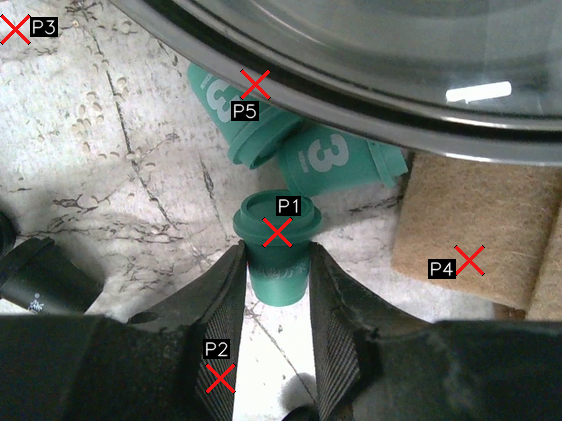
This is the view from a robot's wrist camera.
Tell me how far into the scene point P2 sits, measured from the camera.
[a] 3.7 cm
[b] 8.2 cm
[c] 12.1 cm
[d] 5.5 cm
b
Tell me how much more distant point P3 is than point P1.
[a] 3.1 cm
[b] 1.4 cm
a
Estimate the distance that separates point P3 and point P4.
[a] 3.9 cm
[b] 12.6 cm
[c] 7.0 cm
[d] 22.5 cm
d
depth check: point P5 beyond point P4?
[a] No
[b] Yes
a
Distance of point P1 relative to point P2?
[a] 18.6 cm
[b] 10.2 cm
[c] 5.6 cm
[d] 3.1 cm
c
